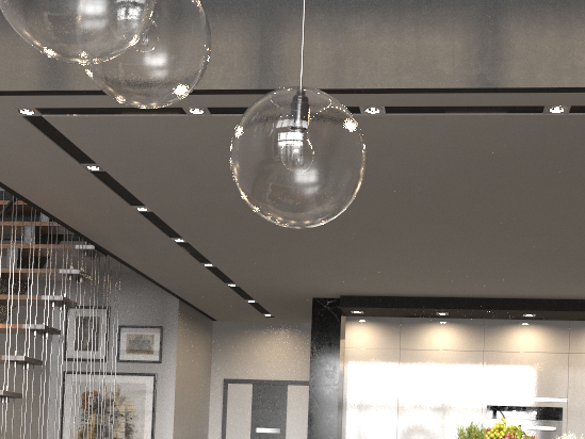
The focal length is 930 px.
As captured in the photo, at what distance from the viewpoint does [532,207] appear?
517 centimetres

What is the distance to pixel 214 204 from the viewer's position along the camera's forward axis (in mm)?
5462

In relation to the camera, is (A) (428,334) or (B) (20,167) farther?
(A) (428,334)

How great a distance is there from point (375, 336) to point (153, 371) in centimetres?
202

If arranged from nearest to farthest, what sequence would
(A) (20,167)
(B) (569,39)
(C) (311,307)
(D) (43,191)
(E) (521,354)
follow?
1. (B) (569,39)
2. (A) (20,167)
3. (D) (43,191)
4. (E) (521,354)
5. (C) (311,307)

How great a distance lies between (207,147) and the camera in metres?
4.55

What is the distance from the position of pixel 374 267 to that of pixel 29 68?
3382mm

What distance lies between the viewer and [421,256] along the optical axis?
6.42 m

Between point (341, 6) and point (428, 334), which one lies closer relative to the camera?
point (341, 6)

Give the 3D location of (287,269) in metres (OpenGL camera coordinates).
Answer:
(-0.04, -0.37, -7.05)

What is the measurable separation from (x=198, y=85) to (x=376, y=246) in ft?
8.49

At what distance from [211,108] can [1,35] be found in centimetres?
87

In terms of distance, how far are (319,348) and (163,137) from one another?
12.8 feet

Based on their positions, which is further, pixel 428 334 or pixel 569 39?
pixel 428 334

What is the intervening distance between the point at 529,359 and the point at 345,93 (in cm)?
484

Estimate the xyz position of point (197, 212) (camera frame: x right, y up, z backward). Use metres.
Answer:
(-0.55, 0.03, -5.66)

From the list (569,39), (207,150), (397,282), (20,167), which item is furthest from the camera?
(397,282)

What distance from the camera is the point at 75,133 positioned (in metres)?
4.48

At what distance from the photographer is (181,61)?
1.74 meters

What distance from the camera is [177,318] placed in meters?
8.49

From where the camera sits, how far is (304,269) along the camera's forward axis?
7013mm

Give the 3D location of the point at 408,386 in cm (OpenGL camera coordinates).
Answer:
(102, -144, -811)

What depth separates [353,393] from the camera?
8171 millimetres
